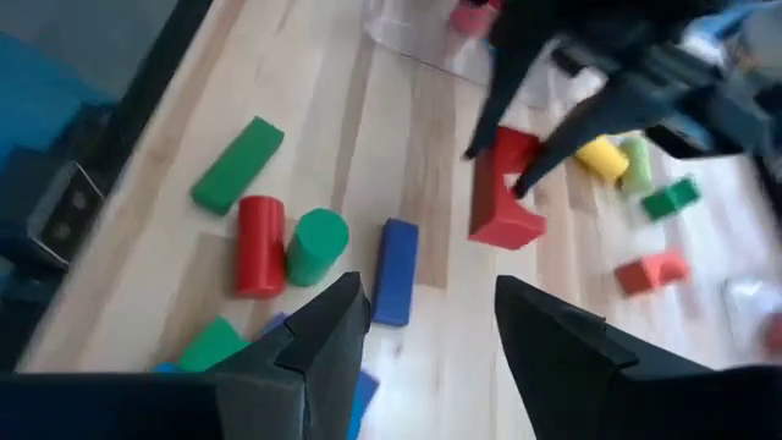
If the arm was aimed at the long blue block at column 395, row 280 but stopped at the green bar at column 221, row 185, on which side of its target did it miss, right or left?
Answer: left
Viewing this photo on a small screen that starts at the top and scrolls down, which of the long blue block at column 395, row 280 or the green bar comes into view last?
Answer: the long blue block
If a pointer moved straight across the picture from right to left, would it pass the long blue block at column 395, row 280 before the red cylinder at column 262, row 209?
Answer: yes
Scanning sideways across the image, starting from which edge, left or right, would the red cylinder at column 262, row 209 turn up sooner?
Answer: left
